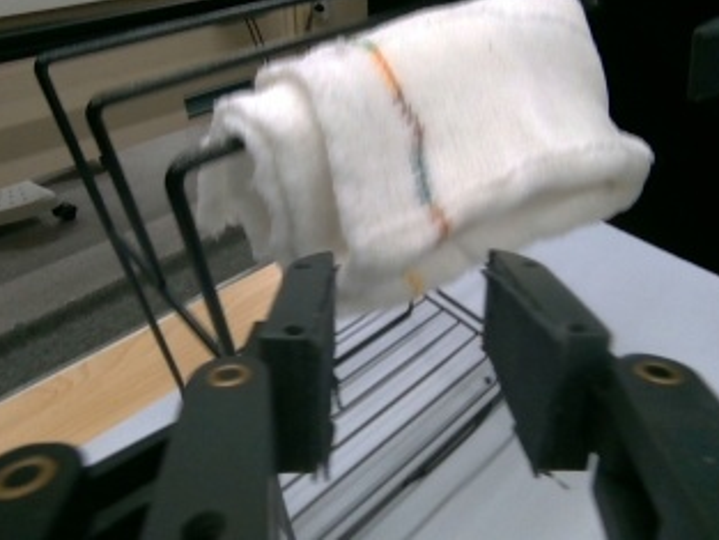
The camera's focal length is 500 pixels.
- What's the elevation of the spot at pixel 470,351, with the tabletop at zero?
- Roughly 0.0 cm.
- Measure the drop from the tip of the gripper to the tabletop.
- Roughly 23.3 cm.
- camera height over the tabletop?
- Roughly 30.8 cm.
